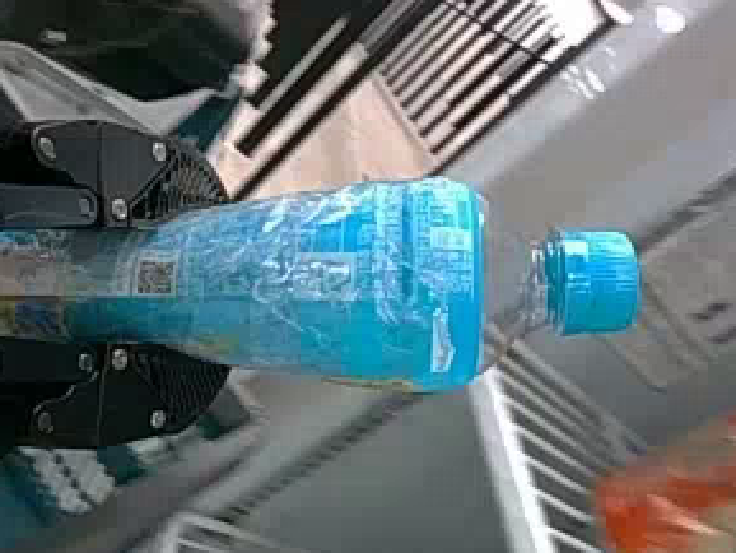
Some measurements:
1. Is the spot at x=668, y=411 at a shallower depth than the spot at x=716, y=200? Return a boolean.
False
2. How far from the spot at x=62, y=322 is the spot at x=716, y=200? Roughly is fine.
~31 cm
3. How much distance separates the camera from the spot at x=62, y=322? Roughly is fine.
~16 cm
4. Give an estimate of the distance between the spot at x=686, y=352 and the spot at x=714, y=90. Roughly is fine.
~19 cm
